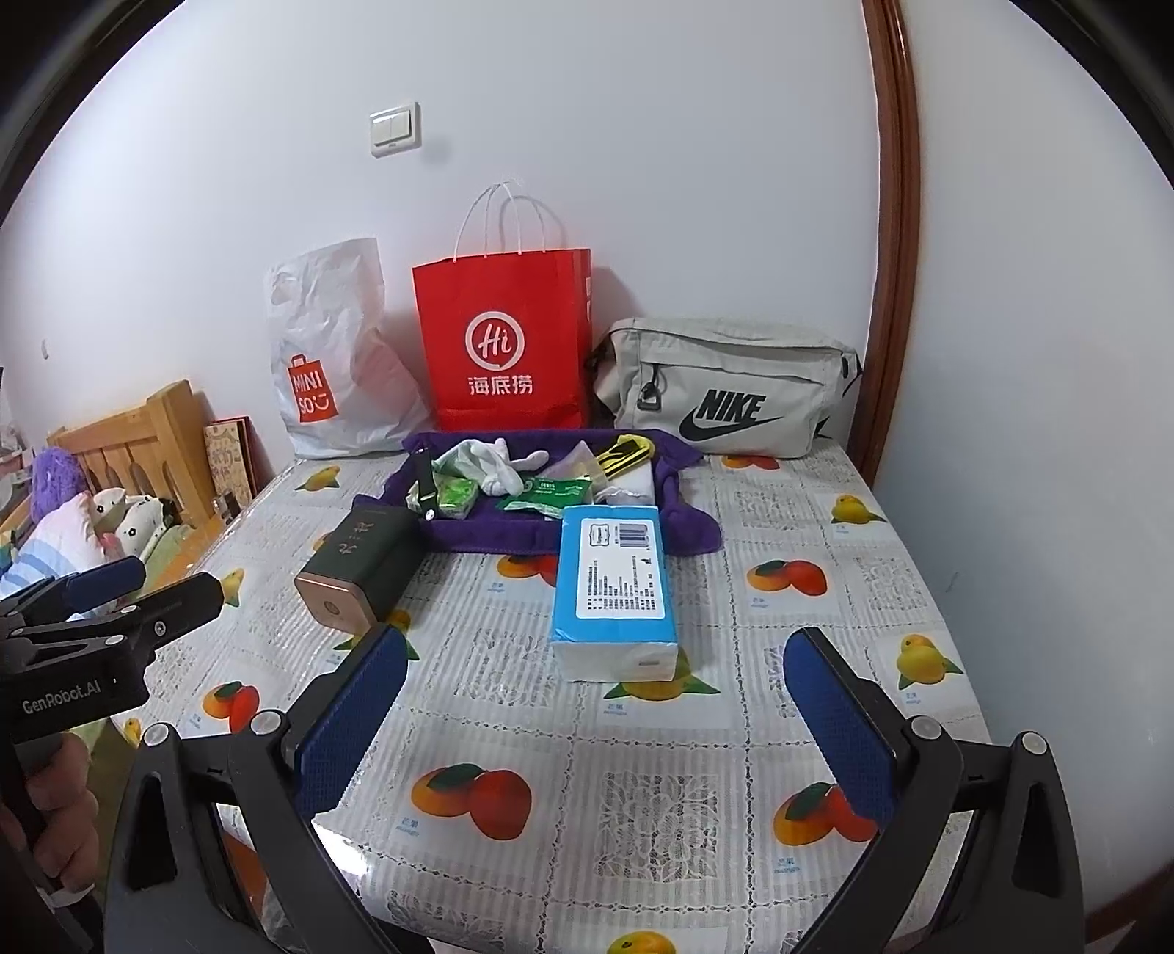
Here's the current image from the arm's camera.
> Is the breadth of the blue tissue pack located at 613,630 smaller than 20 cm?
yes
> Who is nearer to the camera, the blue tissue pack located at 613,630 or the purple towel located at 690,531?
the blue tissue pack
